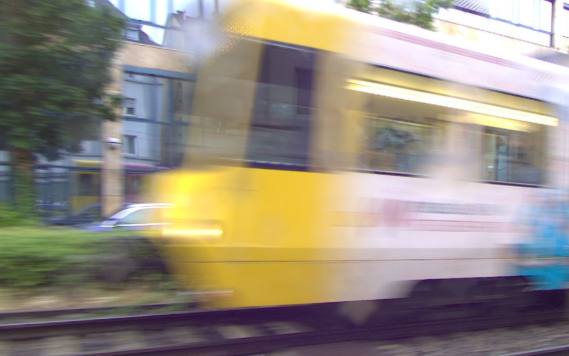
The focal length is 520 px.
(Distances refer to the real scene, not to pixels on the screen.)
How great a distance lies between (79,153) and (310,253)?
15.3 meters

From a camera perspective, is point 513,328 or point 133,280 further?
point 133,280

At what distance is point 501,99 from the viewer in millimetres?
6343

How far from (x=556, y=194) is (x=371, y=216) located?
3007mm

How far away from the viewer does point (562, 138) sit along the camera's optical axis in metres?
7.20

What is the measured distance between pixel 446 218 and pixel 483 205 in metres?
0.62

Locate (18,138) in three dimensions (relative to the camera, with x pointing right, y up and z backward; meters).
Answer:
(-6.58, 0.89, -14.13)

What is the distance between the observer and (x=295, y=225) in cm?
523

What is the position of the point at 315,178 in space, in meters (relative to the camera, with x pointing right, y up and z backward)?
(0.33, 0.00, -5.33)

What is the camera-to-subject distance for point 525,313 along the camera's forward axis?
712 centimetres

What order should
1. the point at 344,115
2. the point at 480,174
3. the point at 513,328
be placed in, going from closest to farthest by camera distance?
1. the point at 344,115
2. the point at 480,174
3. the point at 513,328

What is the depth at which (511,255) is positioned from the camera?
6.33m

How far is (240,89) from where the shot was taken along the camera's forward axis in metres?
7.29

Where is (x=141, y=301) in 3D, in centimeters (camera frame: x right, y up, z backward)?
(-191, -161, -726)

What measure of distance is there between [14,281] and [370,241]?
5.03 metres

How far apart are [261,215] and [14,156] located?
11845 millimetres

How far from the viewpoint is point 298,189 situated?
5245 millimetres

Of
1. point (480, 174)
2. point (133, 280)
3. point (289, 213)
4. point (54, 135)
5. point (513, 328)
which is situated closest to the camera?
point (289, 213)

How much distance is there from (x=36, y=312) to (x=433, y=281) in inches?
193

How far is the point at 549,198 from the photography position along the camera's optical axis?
667 centimetres

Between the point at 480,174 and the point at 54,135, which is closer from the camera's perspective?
the point at 480,174

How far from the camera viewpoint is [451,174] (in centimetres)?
595

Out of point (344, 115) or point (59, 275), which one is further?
point (59, 275)
